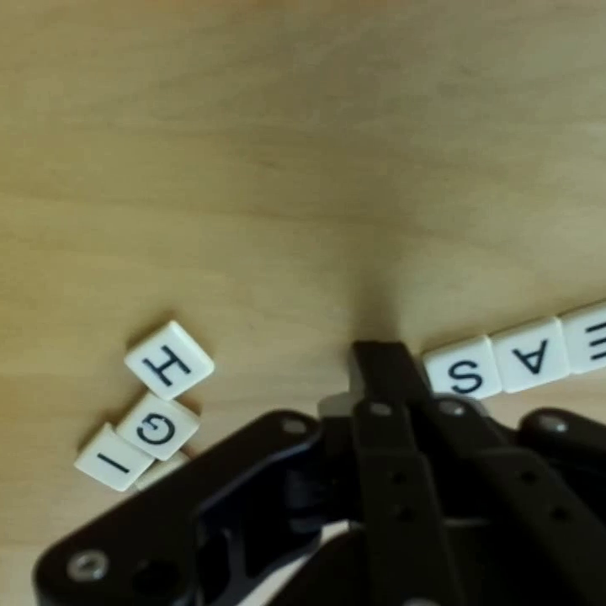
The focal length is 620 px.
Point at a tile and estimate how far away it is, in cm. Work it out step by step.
Pixel: (167, 360)
Endpoints: (147, 337), (191, 387)
Apparent size = √((191 − 147)² + (387 − 337)²) = 67 px
Actual size ≈ 1.9 cm
Distance = focal length × actual size / apparent size = 620 × 1.9 / 67 = 17.6 cm
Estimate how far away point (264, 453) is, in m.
0.111
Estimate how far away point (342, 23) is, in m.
0.133
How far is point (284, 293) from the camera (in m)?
0.166
